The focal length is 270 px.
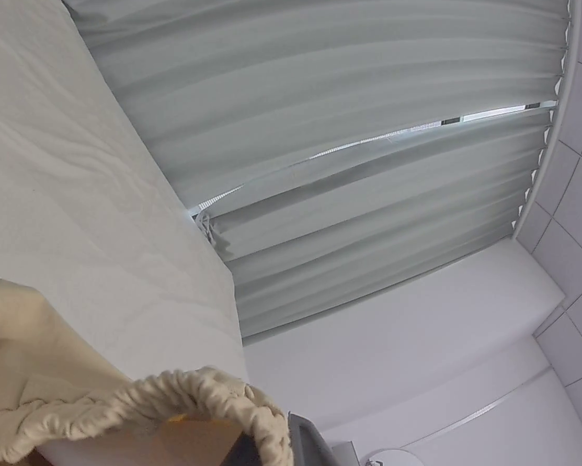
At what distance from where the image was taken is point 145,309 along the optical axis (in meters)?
0.608

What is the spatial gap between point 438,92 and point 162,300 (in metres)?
1.554

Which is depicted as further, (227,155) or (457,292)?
(457,292)

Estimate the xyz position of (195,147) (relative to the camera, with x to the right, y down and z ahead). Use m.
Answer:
(-0.418, -0.391, 1.160)

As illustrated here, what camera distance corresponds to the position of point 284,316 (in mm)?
2080

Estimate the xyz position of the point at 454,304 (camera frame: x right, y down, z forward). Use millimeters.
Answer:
(1384, 552, 2035)

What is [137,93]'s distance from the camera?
0.947m

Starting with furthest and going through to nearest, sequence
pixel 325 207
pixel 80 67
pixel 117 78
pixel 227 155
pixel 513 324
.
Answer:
pixel 513 324 > pixel 325 207 > pixel 227 155 > pixel 117 78 > pixel 80 67

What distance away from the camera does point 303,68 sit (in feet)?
3.454

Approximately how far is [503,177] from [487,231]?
569mm

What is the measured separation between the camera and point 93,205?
55.6 cm

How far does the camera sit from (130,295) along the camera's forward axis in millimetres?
566

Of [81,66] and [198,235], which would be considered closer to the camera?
[81,66]

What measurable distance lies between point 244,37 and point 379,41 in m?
0.558

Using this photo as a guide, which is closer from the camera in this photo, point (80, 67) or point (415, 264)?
point (80, 67)

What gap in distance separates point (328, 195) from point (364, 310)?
1.170m

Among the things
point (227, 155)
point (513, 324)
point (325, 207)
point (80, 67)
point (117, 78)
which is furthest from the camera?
point (513, 324)

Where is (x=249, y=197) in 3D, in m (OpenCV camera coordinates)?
(-0.213, -0.185, 1.393)

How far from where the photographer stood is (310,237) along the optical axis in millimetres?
1693

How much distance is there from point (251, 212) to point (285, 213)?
0.186 metres

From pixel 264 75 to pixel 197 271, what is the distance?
0.858 meters

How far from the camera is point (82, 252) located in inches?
18.08

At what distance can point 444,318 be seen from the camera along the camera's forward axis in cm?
198.5
